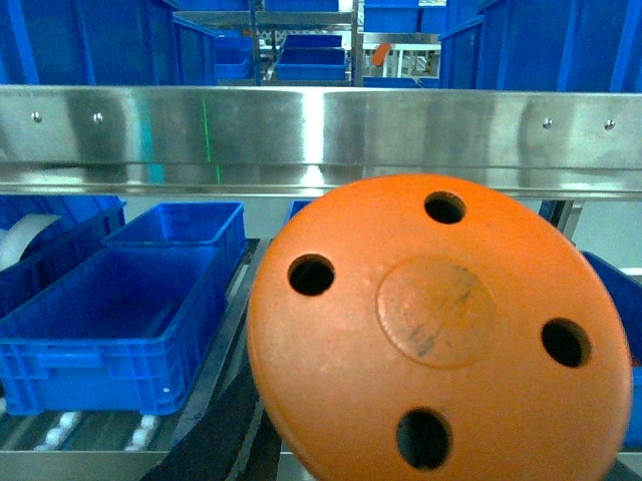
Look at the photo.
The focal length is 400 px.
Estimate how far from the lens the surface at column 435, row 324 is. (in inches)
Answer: Around 3.0 inches.
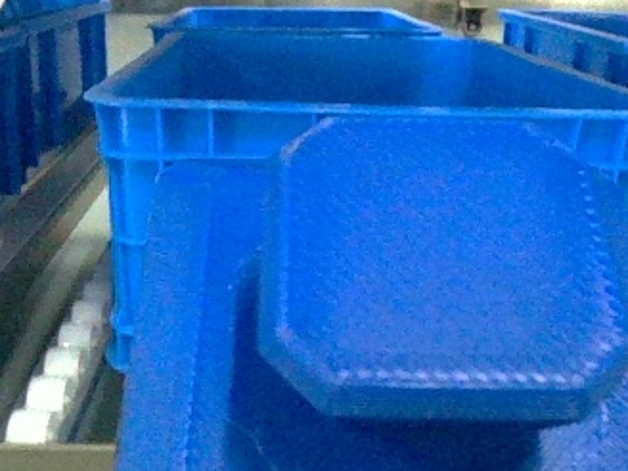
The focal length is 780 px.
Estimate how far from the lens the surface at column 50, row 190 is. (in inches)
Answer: Around 29.6 inches.
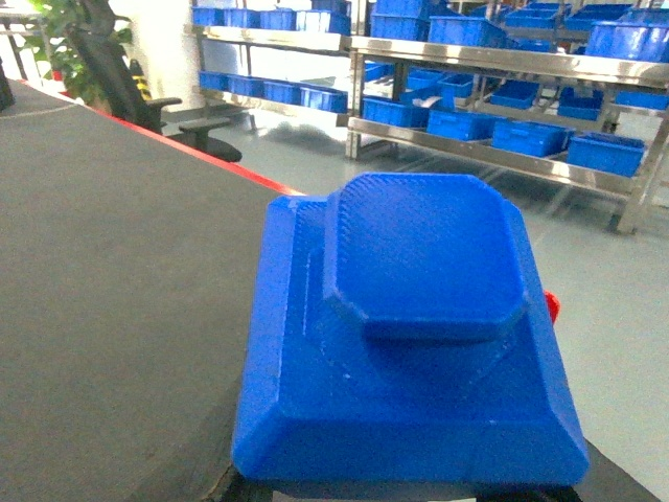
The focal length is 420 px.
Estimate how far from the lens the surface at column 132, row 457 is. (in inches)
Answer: Around 11.5 inches.
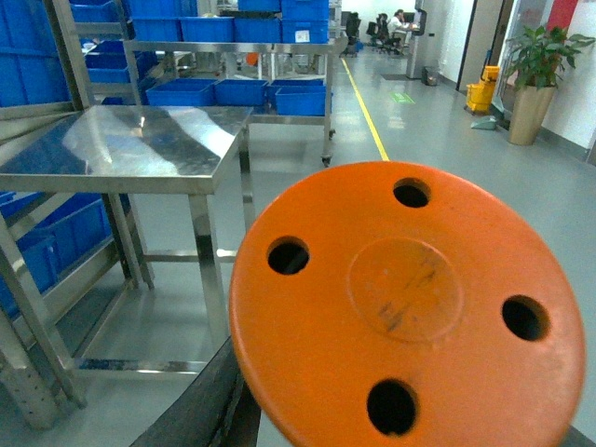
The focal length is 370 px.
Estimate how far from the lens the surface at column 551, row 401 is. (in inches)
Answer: Around 2.5 inches.
